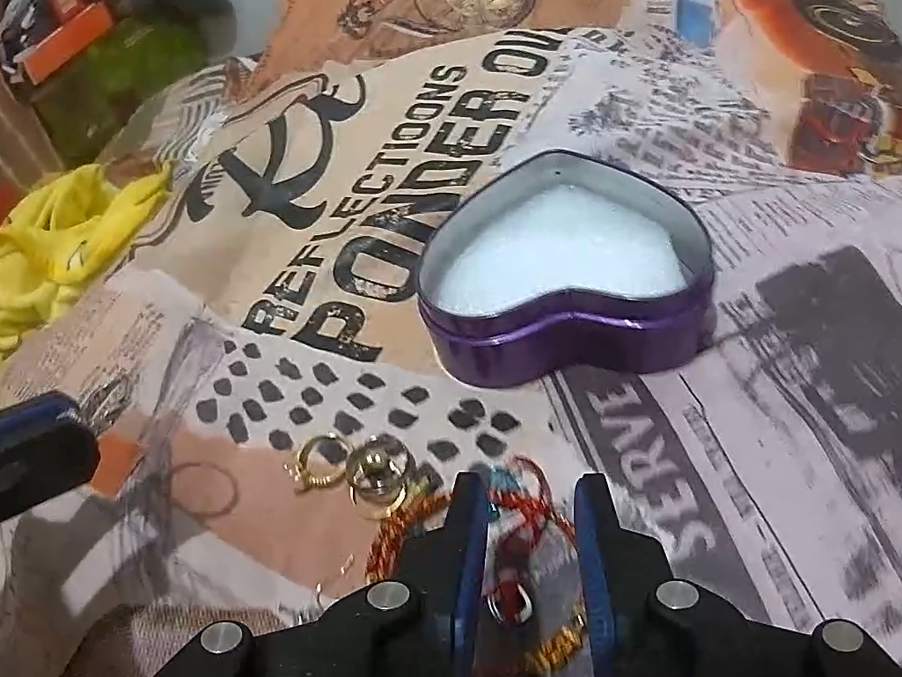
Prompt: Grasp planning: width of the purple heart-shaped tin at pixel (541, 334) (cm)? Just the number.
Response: 9.9

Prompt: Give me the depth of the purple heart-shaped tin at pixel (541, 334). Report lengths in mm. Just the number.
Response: 171

